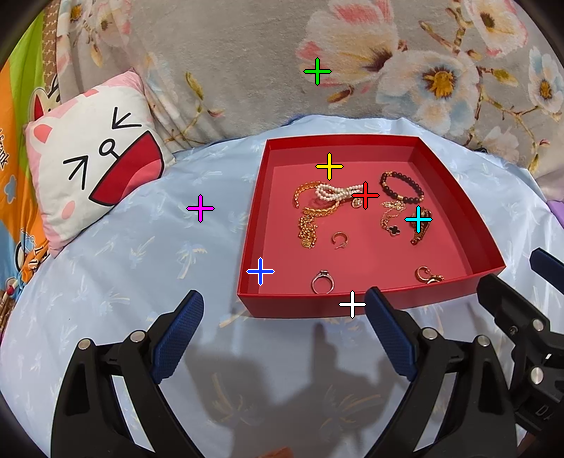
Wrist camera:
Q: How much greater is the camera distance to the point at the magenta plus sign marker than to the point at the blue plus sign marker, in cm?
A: 8.8 cm.
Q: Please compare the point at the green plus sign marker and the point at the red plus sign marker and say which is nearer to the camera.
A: The point at the red plus sign marker.
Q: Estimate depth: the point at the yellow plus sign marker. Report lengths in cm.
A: 31.4 cm.
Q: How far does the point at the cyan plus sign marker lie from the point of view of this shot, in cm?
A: 21.2 cm.
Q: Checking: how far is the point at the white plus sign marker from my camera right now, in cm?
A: 14.5 cm.
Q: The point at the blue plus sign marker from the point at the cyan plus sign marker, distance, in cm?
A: 18.4 cm.
